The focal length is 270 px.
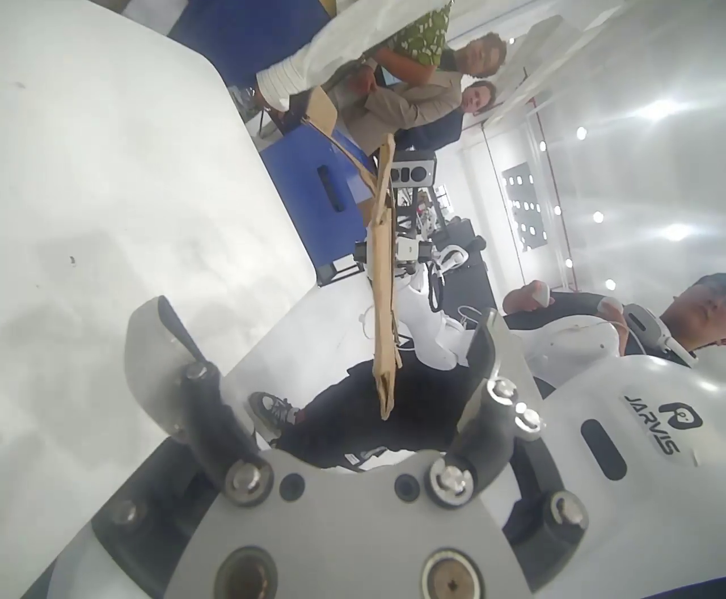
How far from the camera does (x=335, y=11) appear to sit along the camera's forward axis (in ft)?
2.054

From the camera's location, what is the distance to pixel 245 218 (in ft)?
1.817

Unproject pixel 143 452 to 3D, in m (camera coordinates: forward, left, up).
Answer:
(0.267, 0.217, -0.159)

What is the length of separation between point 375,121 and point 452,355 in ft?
4.394

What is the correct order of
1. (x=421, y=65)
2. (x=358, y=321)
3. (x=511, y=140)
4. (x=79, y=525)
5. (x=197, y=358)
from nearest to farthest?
(x=197, y=358) → (x=79, y=525) → (x=421, y=65) → (x=358, y=321) → (x=511, y=140)

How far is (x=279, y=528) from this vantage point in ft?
0.166

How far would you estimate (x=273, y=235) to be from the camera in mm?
630

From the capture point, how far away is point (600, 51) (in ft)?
13.572

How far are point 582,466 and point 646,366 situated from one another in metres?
0.148

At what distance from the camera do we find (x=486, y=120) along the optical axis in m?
6.340

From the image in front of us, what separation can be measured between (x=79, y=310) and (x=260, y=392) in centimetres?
114.1

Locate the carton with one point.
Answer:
(385,295)

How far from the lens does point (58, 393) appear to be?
8.70 inches

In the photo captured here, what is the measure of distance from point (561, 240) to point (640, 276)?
1790 mm

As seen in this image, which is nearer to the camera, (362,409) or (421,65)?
(362,409)

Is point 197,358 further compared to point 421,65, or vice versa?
point 421,65

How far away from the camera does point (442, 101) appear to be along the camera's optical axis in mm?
1365

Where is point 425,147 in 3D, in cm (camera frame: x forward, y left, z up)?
(197.1, -53.4, 112.1)
